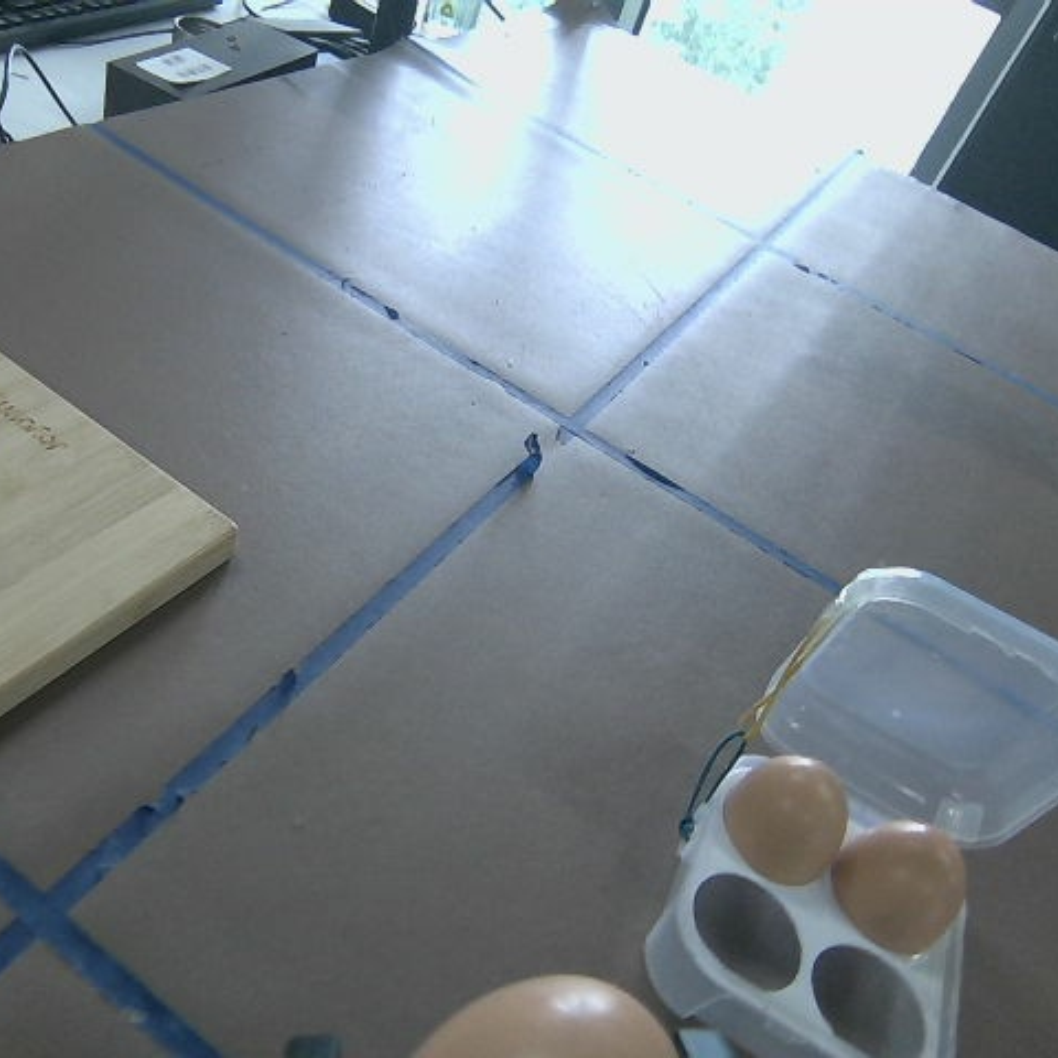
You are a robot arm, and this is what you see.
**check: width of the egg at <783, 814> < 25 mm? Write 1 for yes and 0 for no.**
0

